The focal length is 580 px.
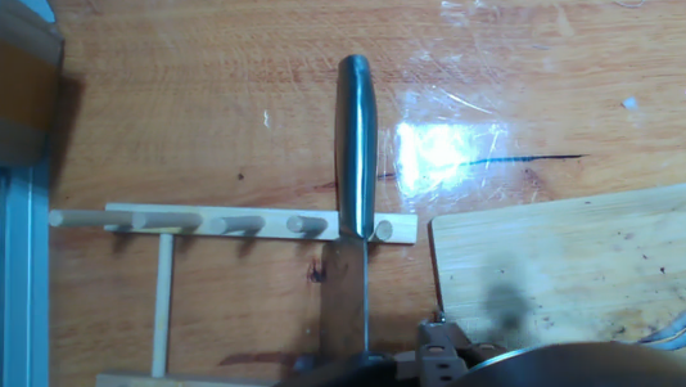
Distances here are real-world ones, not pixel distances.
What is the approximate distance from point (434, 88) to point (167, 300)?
0.238 m

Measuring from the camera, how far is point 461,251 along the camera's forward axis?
376mm

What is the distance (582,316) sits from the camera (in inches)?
14.47

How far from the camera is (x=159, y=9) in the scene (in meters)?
0.422

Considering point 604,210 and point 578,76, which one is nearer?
point 604,210

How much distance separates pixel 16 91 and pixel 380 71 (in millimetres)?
240

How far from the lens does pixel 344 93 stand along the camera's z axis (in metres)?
0.355

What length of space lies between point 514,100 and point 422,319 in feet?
0.530

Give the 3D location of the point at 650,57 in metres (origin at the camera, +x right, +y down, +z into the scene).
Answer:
(0.206, -0.091, 0.392)

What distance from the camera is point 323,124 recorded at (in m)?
0.408

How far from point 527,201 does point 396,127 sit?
10.2cm

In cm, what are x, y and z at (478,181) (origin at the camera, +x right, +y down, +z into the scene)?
(9.2, -0.8, 39.6)

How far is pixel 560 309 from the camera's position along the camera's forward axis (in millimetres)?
369

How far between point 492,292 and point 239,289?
6.76 inches

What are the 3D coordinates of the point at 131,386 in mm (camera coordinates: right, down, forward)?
(-143, 130, 391)

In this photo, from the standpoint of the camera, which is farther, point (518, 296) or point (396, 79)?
point (396, 79)

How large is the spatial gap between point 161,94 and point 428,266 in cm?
22.5

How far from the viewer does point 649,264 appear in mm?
366

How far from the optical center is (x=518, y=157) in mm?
395

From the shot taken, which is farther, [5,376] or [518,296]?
[5,376]

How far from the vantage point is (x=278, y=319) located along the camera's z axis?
40.2cm
